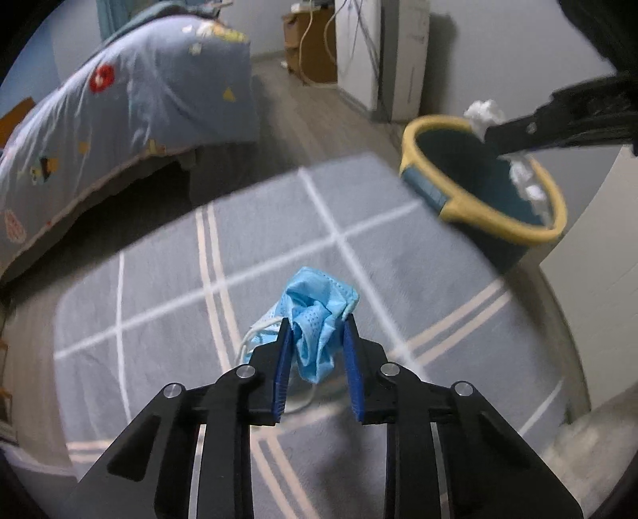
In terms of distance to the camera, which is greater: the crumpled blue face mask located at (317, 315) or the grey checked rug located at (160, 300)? the grey checked rug
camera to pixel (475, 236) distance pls 22.0 cm
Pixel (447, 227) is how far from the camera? 22.7 cm
